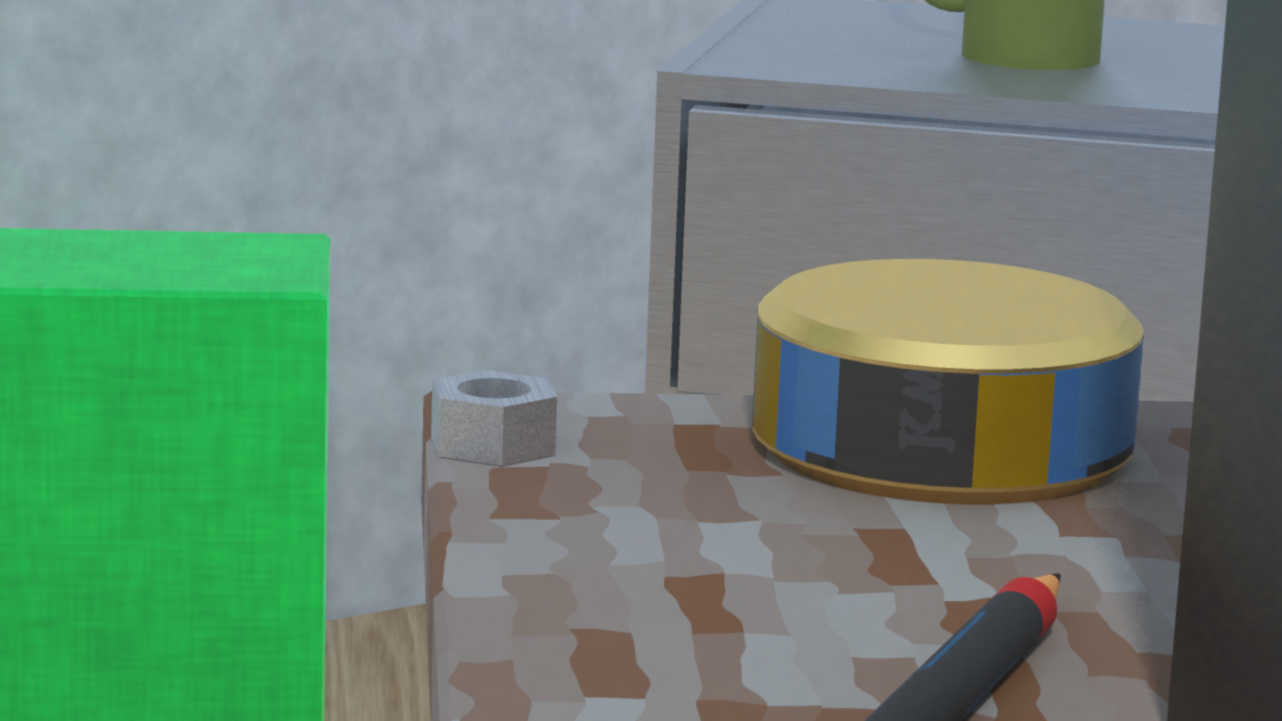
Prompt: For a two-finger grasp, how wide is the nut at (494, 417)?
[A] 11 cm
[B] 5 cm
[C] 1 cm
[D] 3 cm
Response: D

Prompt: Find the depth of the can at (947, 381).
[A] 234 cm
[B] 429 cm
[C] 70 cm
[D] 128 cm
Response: C

